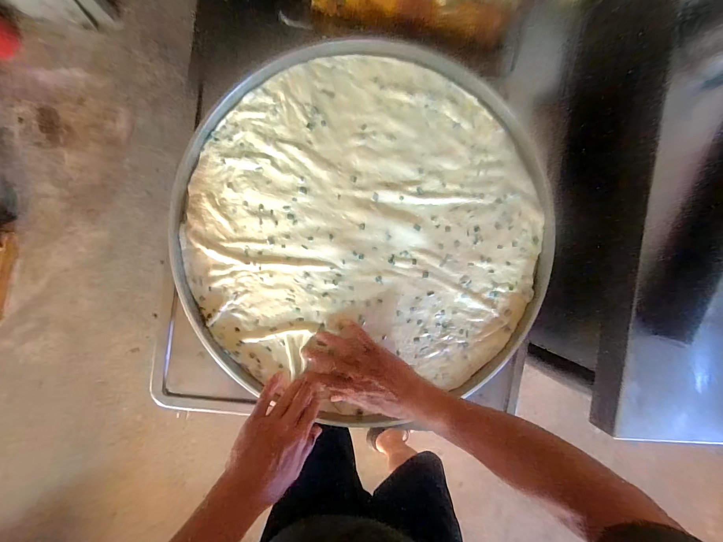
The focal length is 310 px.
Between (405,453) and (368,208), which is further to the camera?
(405,453)

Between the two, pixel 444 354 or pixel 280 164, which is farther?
pixel 444 354

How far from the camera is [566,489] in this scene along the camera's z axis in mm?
313

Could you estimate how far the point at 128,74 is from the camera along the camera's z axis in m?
1.07

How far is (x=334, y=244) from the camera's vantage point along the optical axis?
0.48 metres

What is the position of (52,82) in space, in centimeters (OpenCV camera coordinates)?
(-102.3, -62.4, 102.2)

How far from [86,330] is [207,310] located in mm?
1013

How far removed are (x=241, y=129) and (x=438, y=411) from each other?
0.48 m

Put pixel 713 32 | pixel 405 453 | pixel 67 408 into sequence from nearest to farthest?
pixel 713 32 → pixel 405 453 → pixel 67 408

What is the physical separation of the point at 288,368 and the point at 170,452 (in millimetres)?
1077

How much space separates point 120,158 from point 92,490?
1267 millimetres

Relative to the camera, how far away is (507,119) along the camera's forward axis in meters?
0.49

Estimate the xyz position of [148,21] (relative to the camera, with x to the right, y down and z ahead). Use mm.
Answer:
(-708, -831, 1029)

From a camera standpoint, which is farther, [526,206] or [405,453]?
[405,453]

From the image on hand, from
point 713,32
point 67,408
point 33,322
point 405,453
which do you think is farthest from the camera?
point 67,408

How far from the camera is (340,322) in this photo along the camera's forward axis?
486 millimetres

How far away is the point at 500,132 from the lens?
0.49m

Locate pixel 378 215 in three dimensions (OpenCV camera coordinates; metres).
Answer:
(0.026, -0.086, 0.479)

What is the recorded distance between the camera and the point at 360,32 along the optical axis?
493 mm

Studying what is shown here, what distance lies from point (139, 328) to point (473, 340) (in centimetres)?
122.3

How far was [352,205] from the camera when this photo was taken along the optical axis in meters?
0.47

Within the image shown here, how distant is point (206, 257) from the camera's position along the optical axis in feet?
1.49

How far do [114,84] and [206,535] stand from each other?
1378mm
